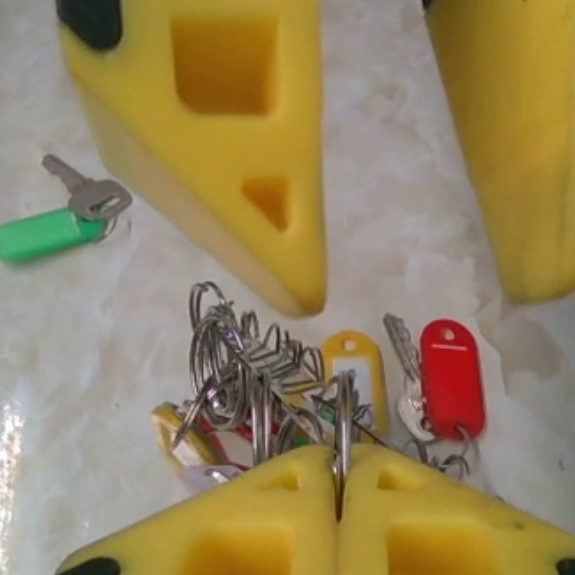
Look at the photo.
If you index the photo as a matrix with rows counted from the top, does the red-tagged key located at (453, 407) sit in an earlier row than the green-tagged key located at (48, 232)?
(a) yes
(b) no
b

To crop the red-tagged key located at (453, 407) out of the photo while keeping the silver key located at (96, 197), which edge should you trim from: top or bottom?
(a) top
(b) bottom
b

If the robot clears objects from left to right in the image, which does it pick first, the green-tagged key located at (48, 232) or the red-tagged key located at (453, 407)?
(a) the green-tagged key
(b) the red-tagged key
a

If the green-tagged key located at (48, 232) were slid straight toward the red-tagged key located at (453, 407), would it move left or right across the image?
(a) left
(b) right
b

